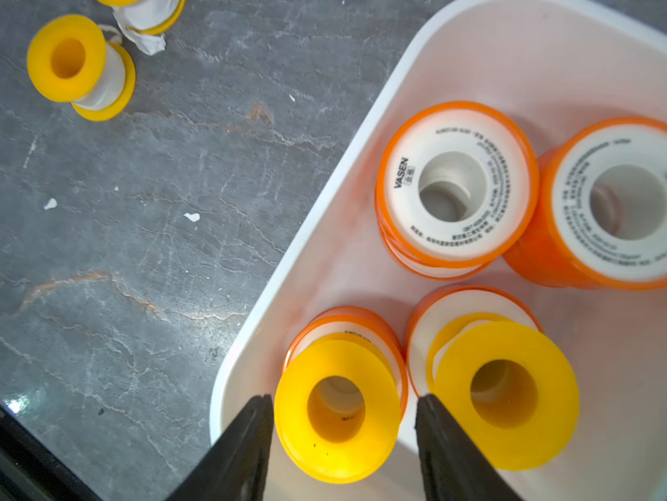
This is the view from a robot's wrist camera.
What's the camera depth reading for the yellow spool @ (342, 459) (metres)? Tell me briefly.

Looks like 0.125 m.

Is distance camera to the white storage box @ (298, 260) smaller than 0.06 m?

No.

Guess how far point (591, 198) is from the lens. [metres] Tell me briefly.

Approximately 0.130 m.

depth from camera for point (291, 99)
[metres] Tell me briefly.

Maybe 0.197 m.

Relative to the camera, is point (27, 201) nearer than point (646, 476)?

No.

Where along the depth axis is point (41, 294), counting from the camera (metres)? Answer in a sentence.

That's 0.218 m.

